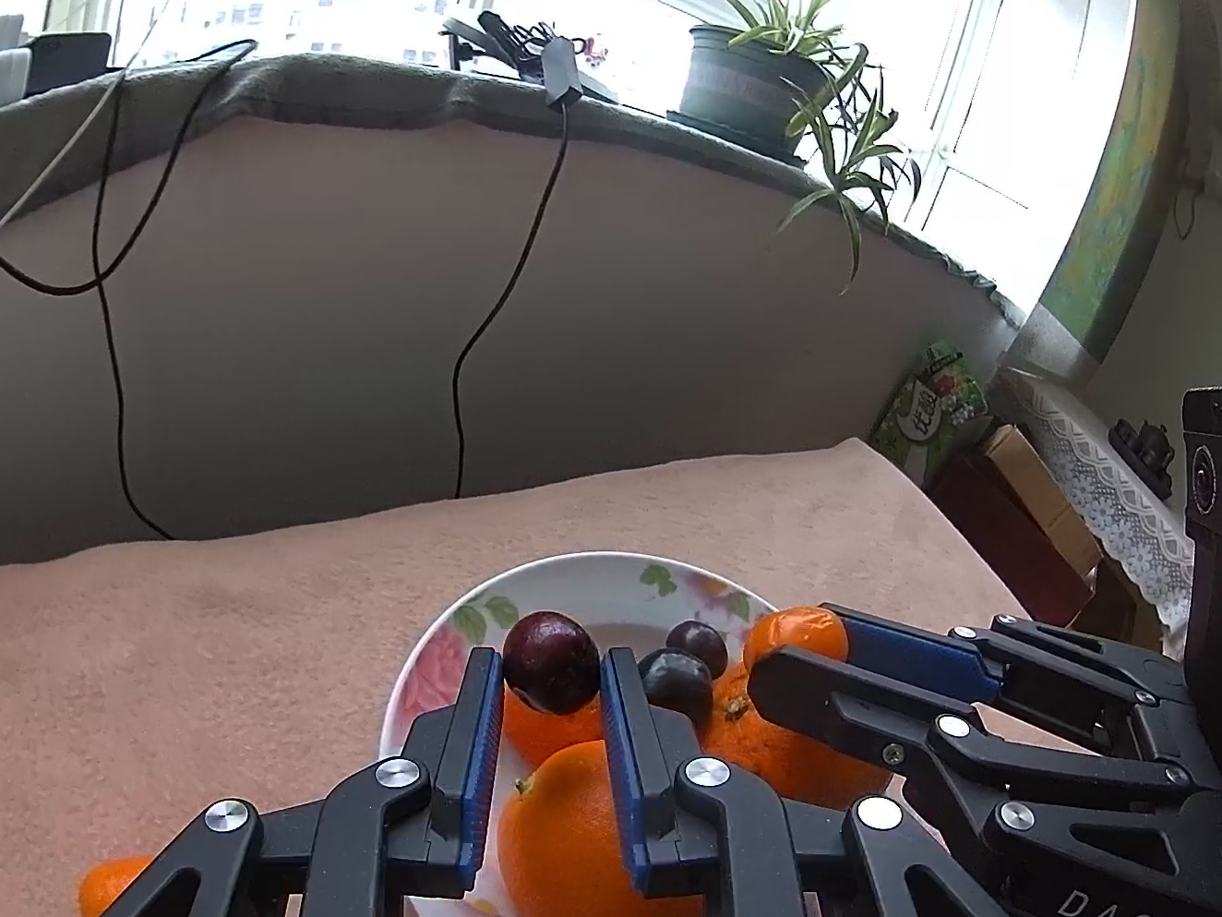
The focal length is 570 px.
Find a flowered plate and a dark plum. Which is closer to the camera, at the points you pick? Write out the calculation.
Flowered plate: pixel (627, 598), depth ~ 22.0 cm
Dark plum: pixel (550, 657), depth ~ 11.6 cm
Compare the depths: 11.6 < 22.0
Answer: dark plum
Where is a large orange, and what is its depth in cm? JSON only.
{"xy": [565, 877], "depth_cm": 10.9}
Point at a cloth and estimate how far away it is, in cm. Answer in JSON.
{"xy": [232, 673], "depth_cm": 17.7}
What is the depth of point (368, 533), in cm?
24.6
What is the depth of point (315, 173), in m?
0.249
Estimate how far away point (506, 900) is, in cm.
13.2
